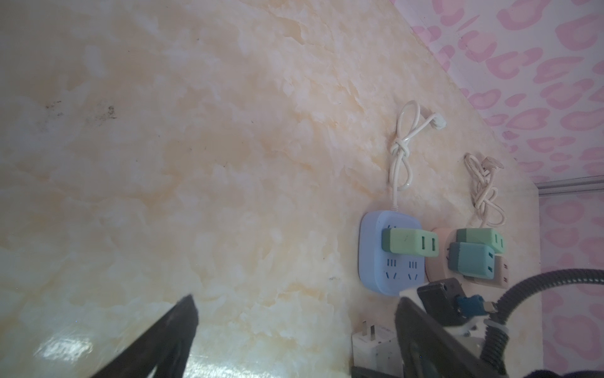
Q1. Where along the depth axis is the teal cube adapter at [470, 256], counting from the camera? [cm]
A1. 30.1 cm.

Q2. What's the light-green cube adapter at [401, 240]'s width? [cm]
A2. 2.6 cm.

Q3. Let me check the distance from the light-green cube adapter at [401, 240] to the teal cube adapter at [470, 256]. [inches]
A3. 6.1 in.

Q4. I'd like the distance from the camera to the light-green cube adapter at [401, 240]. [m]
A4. 0.233 m.

